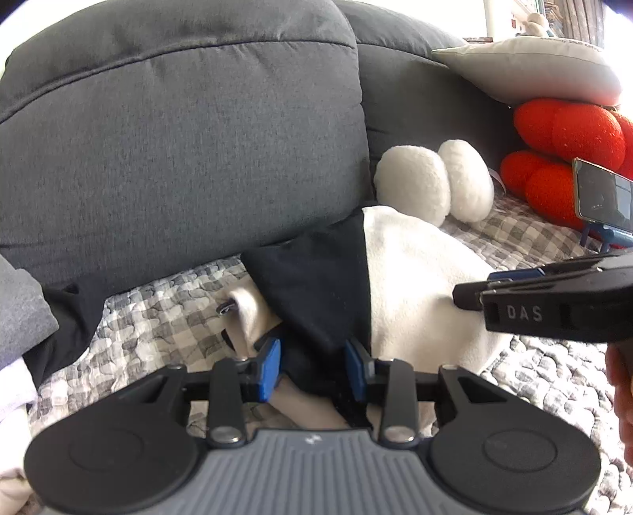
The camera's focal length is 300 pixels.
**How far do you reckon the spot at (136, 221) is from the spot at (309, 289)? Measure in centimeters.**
19.1 centimetres

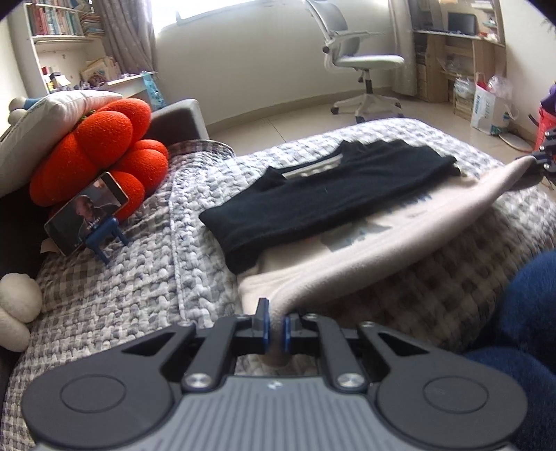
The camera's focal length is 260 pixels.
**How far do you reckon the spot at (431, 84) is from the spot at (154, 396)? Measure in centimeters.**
264.1 centimetres

